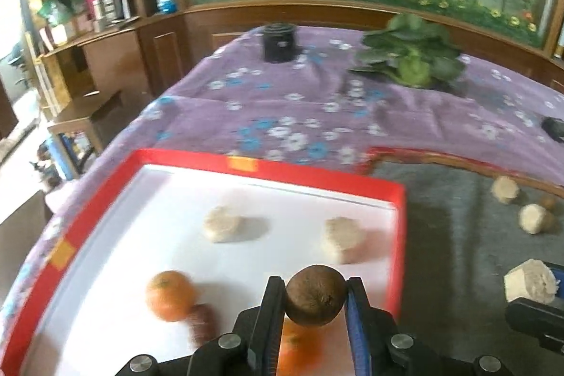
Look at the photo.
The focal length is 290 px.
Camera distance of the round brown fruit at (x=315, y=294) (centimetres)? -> 10.6 cm
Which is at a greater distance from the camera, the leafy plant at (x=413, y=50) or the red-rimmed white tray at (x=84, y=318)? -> the leafy plant
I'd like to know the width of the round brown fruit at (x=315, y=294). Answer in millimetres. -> 23 mm
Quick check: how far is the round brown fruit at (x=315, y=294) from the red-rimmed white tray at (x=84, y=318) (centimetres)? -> 19.1 cm
